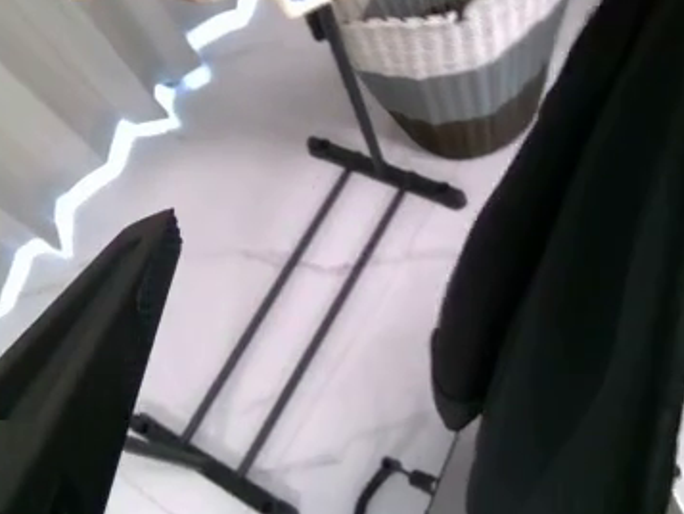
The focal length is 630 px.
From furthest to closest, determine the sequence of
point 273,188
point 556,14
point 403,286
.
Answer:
point 273,188
point 403,286
point 556,14

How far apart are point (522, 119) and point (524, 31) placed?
272 mm

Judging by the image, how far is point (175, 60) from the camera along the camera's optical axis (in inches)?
64.91

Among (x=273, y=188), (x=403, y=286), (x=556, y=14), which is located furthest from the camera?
(x=273, y=188)

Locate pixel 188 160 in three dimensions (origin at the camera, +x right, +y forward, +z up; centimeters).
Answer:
(-38.4, 159.0, 24.5)

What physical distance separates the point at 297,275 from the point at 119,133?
2.179 ft

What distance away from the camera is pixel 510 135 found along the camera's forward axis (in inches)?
53.07

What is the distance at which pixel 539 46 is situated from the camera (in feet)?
3.831

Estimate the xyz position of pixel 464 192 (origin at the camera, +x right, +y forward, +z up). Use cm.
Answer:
(27.2, 135.8, 14.1)

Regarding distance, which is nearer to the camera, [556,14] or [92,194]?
[556,14]

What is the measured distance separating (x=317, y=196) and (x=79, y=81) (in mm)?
633

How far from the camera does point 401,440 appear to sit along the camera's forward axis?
3.851ft

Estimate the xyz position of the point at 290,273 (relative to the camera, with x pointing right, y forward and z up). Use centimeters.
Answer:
(-11.0, 137.9, -3.6)

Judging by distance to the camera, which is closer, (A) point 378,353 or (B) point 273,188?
(A) point 378,353

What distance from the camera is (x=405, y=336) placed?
1.257 meters

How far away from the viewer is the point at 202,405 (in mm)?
1297

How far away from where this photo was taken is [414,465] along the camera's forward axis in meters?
1.148

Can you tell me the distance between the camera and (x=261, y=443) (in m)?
1.231

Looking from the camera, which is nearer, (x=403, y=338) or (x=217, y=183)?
(x=403, y=338)

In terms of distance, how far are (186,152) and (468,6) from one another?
2.892 feet

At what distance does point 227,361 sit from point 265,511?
0.323 metres

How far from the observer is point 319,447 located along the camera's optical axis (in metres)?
1.205

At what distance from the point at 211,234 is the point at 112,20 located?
55.0 cm
